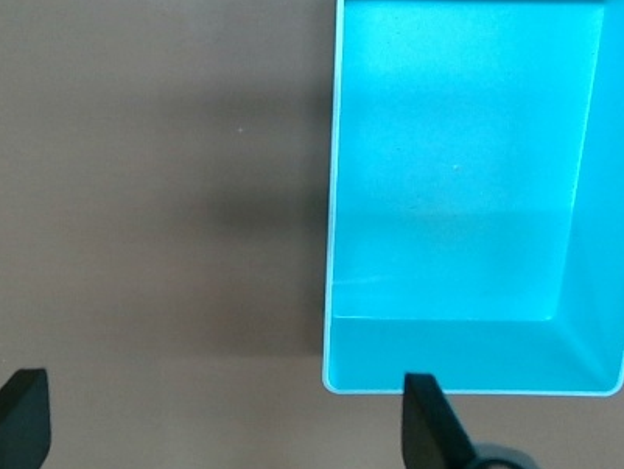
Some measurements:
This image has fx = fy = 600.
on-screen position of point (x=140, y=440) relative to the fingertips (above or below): below
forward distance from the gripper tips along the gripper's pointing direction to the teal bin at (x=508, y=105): 36 cm
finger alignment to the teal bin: 22 cm to the right and 7 cm up
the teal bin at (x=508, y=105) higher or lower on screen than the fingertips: higher
